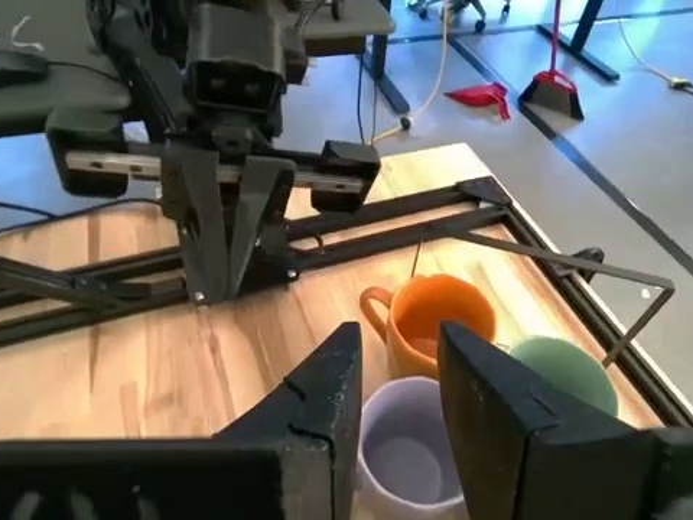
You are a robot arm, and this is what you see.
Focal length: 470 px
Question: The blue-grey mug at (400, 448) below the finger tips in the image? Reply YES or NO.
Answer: YES.

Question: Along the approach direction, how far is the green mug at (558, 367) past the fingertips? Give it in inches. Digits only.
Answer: 8.6

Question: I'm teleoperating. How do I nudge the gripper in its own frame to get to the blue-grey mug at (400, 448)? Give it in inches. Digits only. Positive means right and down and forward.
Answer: 1.0, 9.1, 8.5

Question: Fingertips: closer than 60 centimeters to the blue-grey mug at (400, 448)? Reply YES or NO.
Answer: YES.

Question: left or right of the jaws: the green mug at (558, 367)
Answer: right

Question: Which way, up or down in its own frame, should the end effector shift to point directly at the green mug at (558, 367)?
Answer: down

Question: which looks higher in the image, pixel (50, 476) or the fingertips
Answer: The fingertips.

